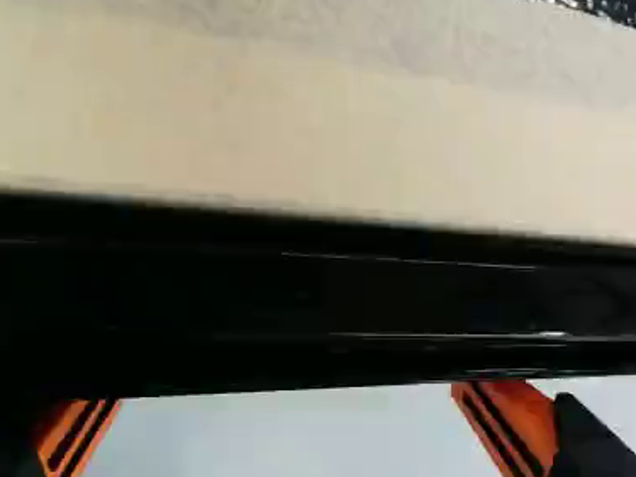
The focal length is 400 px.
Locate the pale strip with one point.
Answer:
(248, 95)

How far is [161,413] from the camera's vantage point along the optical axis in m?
0.805

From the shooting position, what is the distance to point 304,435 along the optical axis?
35.31 inches

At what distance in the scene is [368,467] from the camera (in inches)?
37.10

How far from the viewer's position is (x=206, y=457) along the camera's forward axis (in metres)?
0.828

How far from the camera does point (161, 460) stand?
0.801m

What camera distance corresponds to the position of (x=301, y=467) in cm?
89.1

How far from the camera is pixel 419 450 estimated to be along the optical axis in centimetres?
98.6

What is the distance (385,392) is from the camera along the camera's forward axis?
0.963 m
